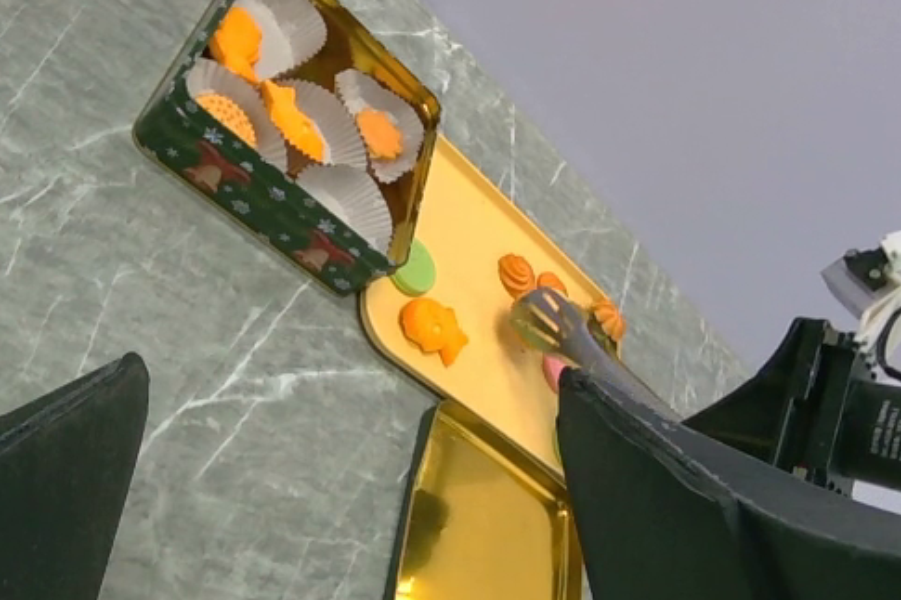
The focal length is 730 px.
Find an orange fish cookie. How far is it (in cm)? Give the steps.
Position in the image: (428, 322)
Endpoints: (420, 346), (447, 308)
Size in the image = sqrt((447 - 420)**2 + (346 - 308)**2) = 47 px
True size ~ 3.4 cm
Depth = focal length * true size / size in the image = 730 * 3.4 / 47 = 52.8 cm
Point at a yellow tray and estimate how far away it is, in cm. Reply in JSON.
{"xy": [469, 223], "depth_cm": 61.1}
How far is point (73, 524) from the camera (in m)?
0.116
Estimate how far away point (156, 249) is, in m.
0.389
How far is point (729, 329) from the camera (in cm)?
95.3
